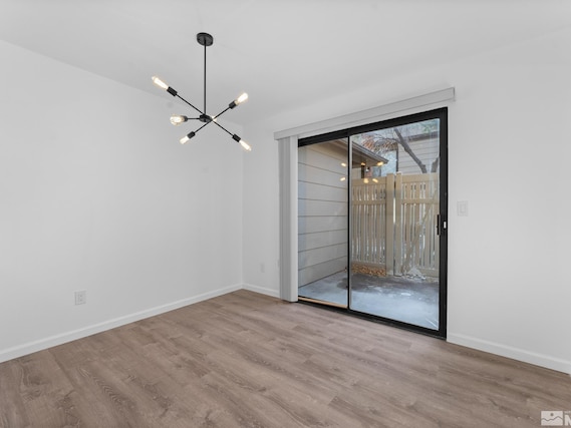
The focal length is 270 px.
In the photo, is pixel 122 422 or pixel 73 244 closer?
pixel 122 422

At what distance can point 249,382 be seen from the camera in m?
1.91

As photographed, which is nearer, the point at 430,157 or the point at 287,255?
the point at 430,157

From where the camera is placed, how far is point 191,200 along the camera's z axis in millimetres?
3569

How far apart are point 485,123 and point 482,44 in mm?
651

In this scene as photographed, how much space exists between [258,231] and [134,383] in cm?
252

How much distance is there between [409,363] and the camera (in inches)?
84.9

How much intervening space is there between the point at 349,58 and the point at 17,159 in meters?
3.07

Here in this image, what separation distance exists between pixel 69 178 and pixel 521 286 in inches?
163

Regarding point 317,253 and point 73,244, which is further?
point 317,253

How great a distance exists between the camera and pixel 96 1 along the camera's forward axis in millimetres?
1787

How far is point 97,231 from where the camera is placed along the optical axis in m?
2.71

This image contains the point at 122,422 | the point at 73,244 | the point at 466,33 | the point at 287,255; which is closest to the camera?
the point at 122,422

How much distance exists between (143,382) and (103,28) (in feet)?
8.86

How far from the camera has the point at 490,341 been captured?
2.34m

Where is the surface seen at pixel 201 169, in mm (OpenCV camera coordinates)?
(-1174, -614, 3690)

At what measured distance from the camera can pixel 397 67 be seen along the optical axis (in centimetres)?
265

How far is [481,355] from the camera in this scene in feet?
7.52

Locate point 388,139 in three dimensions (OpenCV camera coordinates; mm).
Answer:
(1165, -836, 3023)

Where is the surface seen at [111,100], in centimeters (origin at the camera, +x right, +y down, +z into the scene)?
(-186, -121, 282)

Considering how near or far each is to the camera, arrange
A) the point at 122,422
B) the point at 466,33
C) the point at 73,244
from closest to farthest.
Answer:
the point at 122,422, the point at 466,33, the point at 73,244

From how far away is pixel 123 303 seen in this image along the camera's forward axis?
2907mm

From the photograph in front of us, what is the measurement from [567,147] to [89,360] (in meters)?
4.14
